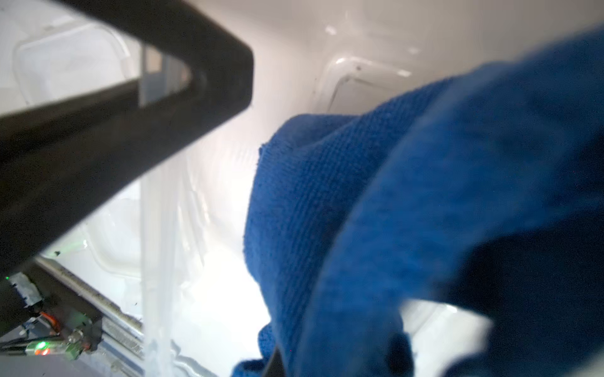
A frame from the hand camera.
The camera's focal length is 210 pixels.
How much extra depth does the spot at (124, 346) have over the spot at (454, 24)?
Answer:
around 15.6 cm
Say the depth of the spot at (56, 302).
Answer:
around 22.8 cm
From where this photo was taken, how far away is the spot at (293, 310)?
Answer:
around 5.6 cm
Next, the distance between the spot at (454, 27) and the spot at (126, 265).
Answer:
around 27.2 cm
